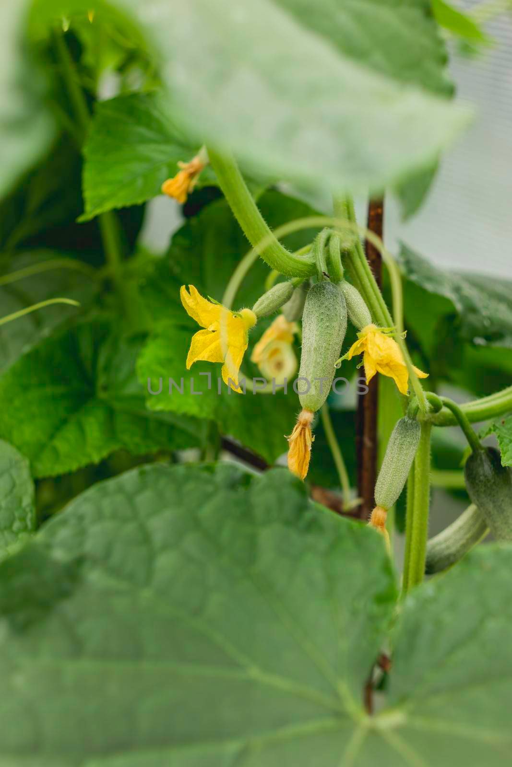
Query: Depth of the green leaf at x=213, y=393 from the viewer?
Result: From the lens, the green leaf at x=213, y=393 is about 19.8 in away.
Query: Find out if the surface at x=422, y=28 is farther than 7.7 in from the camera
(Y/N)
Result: Y
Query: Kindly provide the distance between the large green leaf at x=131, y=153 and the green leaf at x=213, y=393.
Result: Measured in 3D, the distance from the large green leaf at x=131, y=153 to the green leaf at x=213, y=393 is 4.8 in.
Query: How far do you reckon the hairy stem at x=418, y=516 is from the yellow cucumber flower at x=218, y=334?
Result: The straight-line distance between the hairy stem at x=418, y=516 and the yellow cucumber flower at x=218, y=334 is 4.3 in.
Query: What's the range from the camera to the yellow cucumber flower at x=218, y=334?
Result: In this image, the depth of the yellow cucumber flower at x=218, y=334 is roughly 15.8 in.
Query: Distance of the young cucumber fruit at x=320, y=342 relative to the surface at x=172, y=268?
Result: The segment joining the surface at x=172, y=268 and the young cucumber fruit at x=320, y=342 has a length of 7.4 in.
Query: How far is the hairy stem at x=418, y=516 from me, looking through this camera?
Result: The hairy stem at x=418, y=516 is at a depth of 16.6 in.
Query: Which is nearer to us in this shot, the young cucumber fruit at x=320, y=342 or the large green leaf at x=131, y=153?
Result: In this photo, of the young cucumber fruit at x=320, y=342 and the large green leaf at x=131, y=153, the one closer to the camera is the young cucumber fruit.
